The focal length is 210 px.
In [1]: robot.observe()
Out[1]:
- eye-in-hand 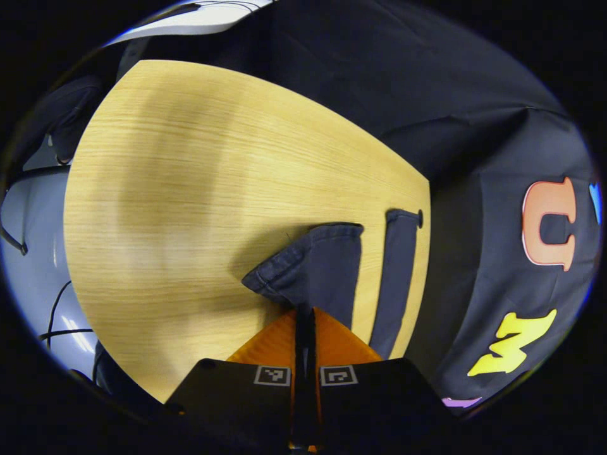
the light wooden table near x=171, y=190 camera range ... 115 millimeters
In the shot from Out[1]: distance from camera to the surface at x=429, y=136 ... 530 millimeters
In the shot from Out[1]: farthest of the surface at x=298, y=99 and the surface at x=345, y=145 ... the surface at x=345, y=145
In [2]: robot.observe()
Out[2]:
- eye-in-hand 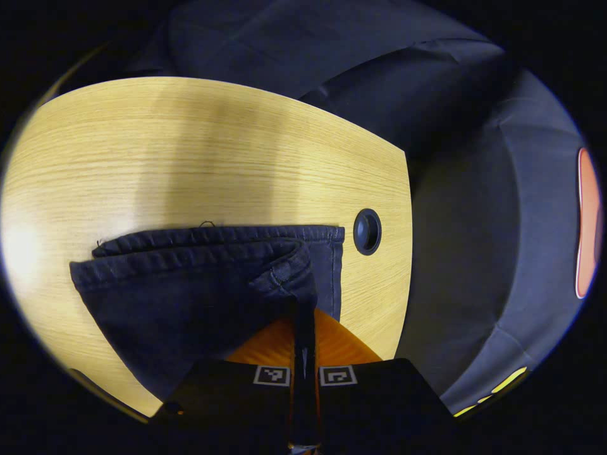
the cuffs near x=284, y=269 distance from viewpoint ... 144 millimeters
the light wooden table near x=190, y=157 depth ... 113 millimeters
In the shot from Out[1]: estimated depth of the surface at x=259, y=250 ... 165 millimeters
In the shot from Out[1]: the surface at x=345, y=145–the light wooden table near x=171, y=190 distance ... 216 millimeters
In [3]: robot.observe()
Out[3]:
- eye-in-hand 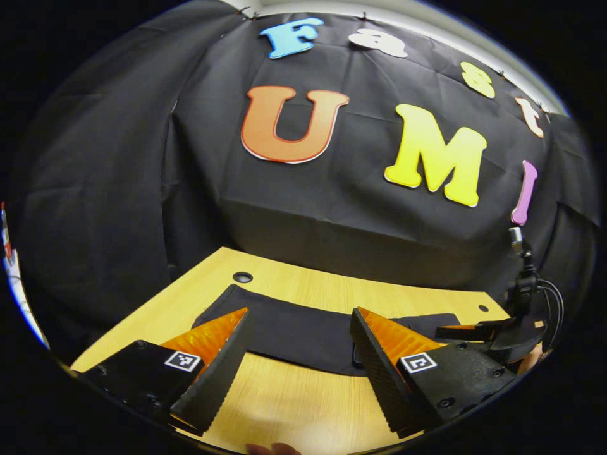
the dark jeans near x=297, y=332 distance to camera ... 376 millimeters
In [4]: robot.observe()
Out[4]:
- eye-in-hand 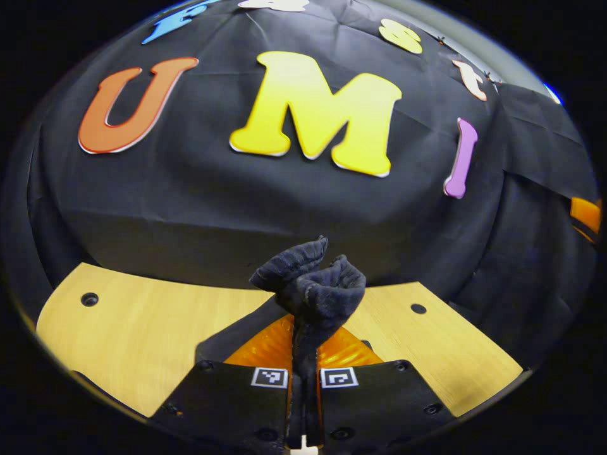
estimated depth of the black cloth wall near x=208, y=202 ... 357 millimeters
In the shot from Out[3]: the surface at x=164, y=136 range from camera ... 513 millimeters
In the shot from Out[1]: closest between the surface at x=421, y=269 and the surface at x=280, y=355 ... the surface at x=280, y=355
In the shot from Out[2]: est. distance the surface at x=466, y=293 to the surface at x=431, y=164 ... 245 millimeters
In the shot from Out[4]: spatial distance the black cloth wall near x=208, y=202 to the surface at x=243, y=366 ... 356 millimeters
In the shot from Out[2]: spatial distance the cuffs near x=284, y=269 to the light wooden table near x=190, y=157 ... 111 millimeters
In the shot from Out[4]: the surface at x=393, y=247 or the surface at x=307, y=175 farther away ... the surface at x=393, y=247
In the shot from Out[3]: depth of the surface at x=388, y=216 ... 550 millimeters
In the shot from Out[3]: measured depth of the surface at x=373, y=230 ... 569 millimeters
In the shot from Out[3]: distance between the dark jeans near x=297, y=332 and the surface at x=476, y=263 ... 683 millimeters
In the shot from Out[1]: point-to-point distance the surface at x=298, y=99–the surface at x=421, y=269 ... 585 millimeters
